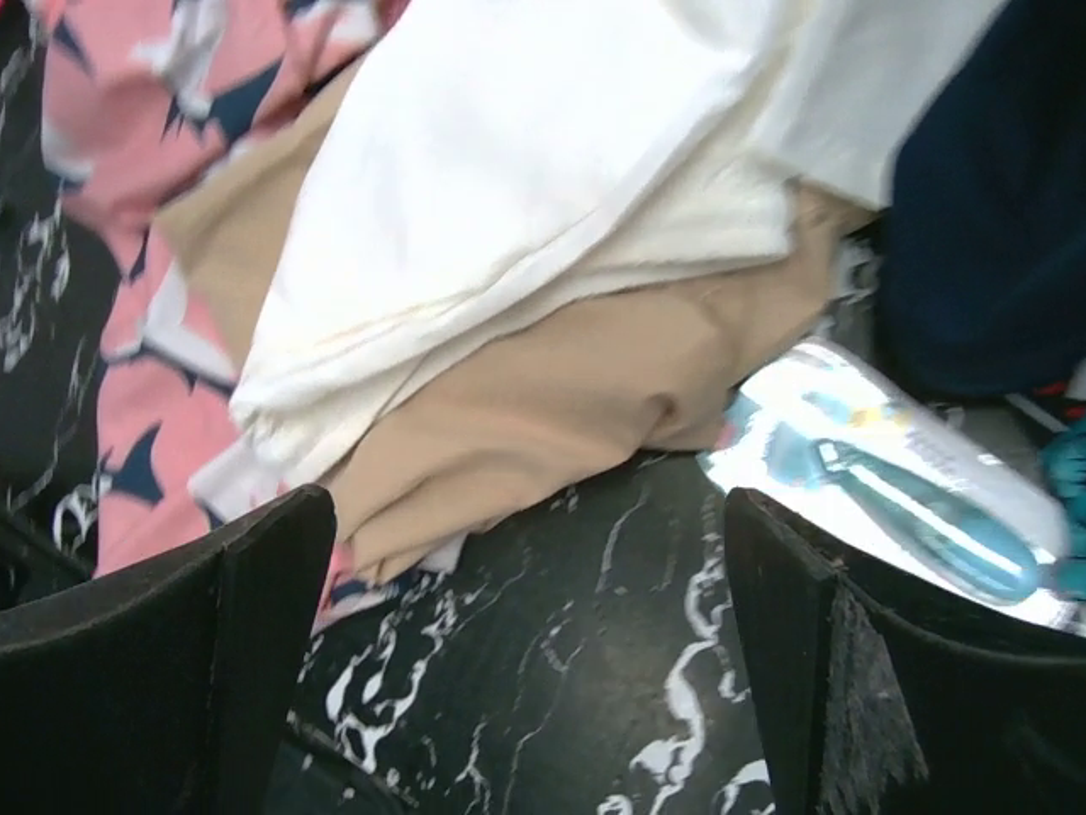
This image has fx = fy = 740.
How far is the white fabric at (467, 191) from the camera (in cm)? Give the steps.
Real span ≈ 23.2 cm
Edge pixels: (272, 285), (768, 47)
Span in pixels = sqrt((768 - 272)^2 + (285 - 47)^2) = 550 px
Depth = focal length * real span / span in pixels = 740 * 23.2 / 550 = 31.2 cm
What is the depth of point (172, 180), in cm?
39.5
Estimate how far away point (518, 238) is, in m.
0.301
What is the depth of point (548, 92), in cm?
31.0
